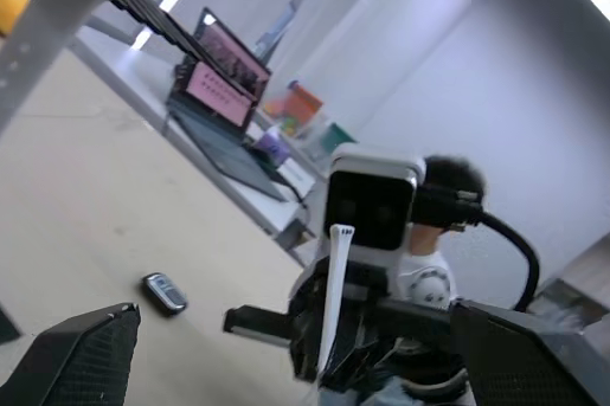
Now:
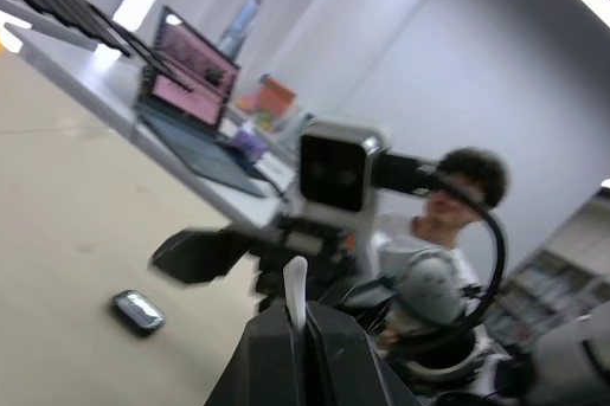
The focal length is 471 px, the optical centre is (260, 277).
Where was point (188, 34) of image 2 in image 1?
[225, 37]
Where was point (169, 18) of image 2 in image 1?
[206, 18]
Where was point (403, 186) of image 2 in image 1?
moved
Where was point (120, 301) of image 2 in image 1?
[149, 281]
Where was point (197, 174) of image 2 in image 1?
[222, 173]
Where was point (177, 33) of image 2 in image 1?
[214, 35]
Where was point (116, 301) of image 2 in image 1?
[146, 281]
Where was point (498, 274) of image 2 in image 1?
moved
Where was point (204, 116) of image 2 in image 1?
[232, 117]
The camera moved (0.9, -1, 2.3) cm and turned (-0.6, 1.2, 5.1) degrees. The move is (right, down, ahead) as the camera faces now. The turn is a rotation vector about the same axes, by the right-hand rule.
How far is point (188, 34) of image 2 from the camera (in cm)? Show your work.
Same point in image 1: (225, 37)
Lens distortion: small
With the camera's turn undone = (225, 37) rotated by (0.6, -1.2, -5.1) degrees = (193, 35)
Parallax in x = 193 - 188 = 5 px, too small to triangulate
Estimated depth ≈ 103.1 cm
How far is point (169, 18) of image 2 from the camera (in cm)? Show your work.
Same point in image 1: (206, 18)
Lens distortion: small
With the camera's turn undone = (206, 18) rotated by (0.6, -1.2, -5.1) degrees = (172, 17)
Parallax in x = 172 - 169 = 3 px, too small to triangulate
Estimated depth ≈ 98.0 cm
